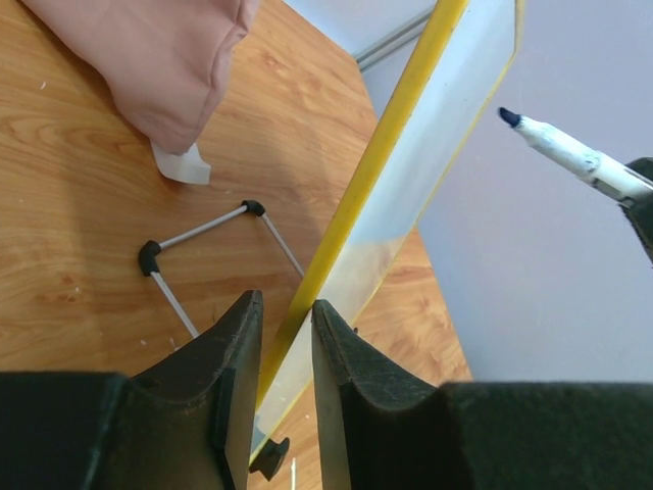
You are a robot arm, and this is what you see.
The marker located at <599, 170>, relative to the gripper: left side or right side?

Right

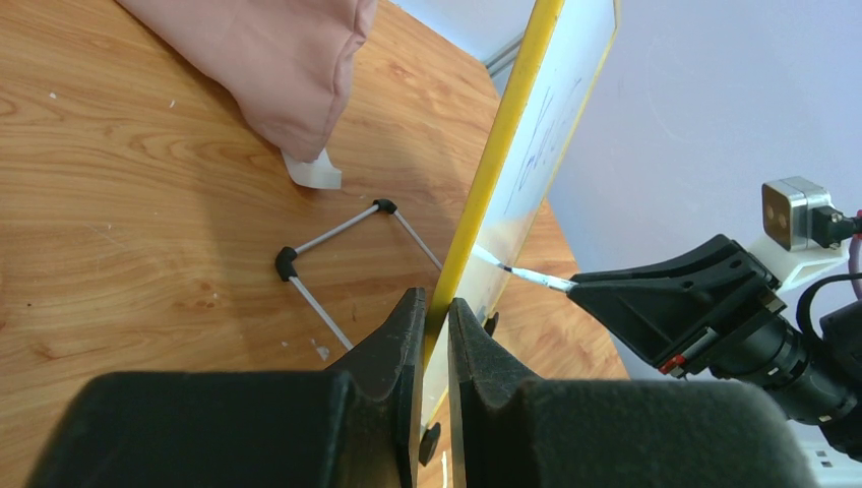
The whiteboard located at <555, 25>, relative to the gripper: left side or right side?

Right

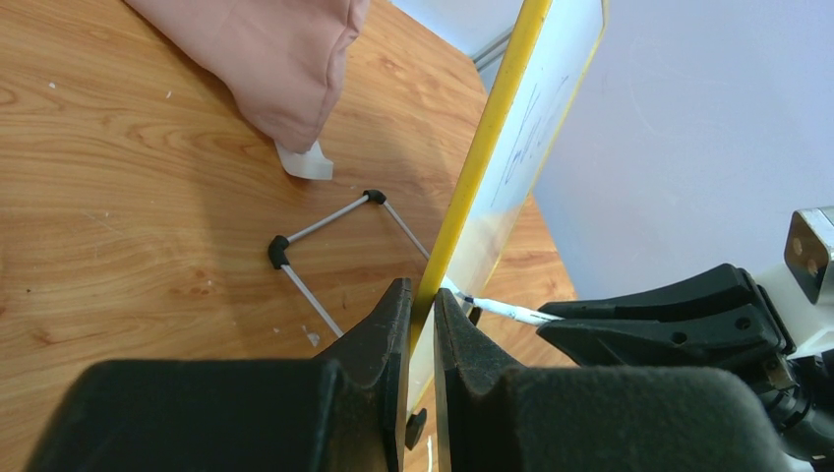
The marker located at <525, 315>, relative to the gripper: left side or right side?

Right

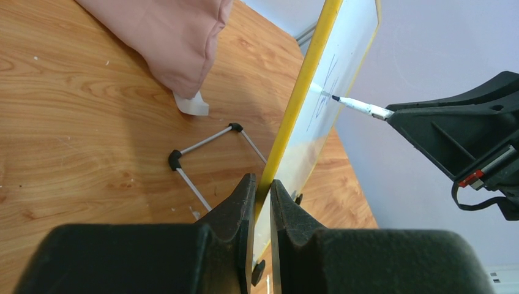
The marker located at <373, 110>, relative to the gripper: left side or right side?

Right

